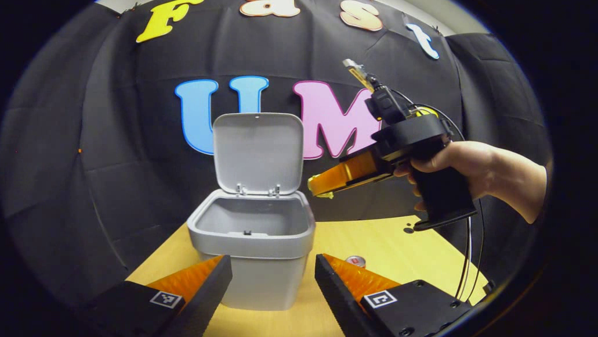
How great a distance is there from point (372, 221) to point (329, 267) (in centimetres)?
80.1

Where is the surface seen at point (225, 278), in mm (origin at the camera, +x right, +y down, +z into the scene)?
(-55, 98, 113)

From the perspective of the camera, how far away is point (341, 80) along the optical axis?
0.572 m

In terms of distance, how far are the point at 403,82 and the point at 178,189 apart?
41.23 inches

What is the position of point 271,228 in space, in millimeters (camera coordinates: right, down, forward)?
(-69, 181, 464)

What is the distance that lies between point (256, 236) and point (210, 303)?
0.533 feet

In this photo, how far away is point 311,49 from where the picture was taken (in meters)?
0.522

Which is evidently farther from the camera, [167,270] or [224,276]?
[167,270]

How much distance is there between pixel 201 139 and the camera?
22.74 inches

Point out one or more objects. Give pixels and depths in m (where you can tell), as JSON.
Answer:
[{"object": "light wooden table", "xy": [395, 243], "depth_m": 0.631}, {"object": "cable", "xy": [468, 260]}, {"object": "grey garbage bin", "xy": [262, 287], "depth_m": 0.276}, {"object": "pop can", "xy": [355, 261]}]

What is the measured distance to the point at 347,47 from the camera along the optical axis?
0.530m

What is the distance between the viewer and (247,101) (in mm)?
558

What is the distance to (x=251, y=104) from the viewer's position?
56.3 cm

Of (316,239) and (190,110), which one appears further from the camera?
(316,239)

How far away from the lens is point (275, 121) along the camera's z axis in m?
0.369

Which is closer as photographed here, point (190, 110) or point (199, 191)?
point (190, 110)

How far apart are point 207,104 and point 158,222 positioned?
70.8cm

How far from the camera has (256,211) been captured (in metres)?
0.442
